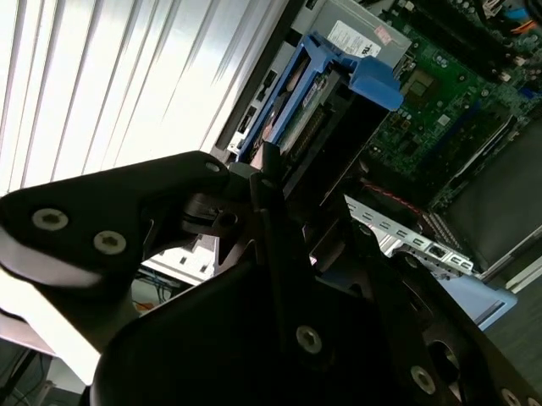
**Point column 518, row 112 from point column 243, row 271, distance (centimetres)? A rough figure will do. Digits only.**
50

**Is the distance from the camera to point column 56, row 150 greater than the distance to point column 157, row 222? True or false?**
true

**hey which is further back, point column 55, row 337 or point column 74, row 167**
point column 74, row 167

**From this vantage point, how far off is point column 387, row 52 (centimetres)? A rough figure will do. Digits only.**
27

